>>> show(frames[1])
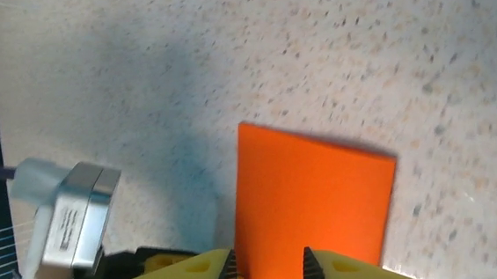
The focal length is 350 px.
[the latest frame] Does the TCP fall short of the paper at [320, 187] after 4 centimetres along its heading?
Yes
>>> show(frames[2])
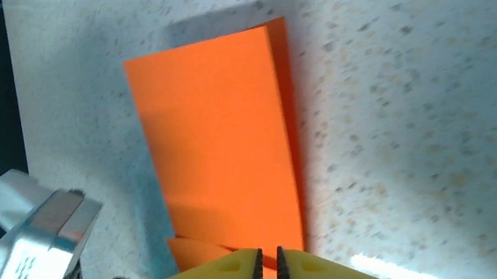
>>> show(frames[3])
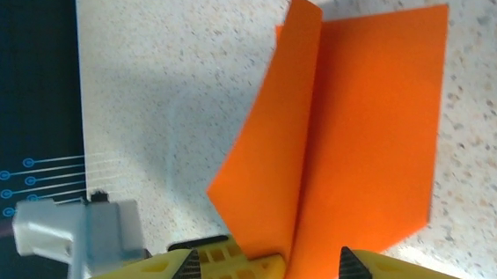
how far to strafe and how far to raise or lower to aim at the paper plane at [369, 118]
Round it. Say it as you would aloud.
Five centimetres to the right, zero centimetres up
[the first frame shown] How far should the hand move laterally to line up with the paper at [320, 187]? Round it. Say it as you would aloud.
Three centimetres to the right
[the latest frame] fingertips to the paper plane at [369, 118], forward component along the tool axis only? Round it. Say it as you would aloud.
Ten centimetres
